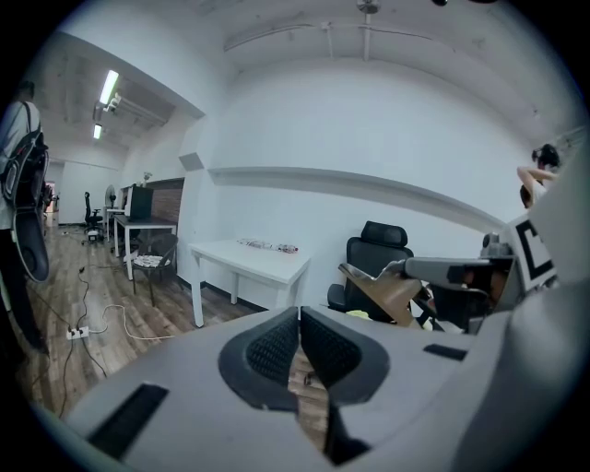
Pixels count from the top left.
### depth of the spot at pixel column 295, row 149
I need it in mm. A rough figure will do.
1066 mm

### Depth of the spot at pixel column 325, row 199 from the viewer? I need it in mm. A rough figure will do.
1169 mm

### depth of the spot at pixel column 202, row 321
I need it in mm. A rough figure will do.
995 mm

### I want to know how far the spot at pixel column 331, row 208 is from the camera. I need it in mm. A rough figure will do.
1161 mm

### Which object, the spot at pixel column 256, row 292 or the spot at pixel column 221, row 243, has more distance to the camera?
the spot at pixel column 256, row 292

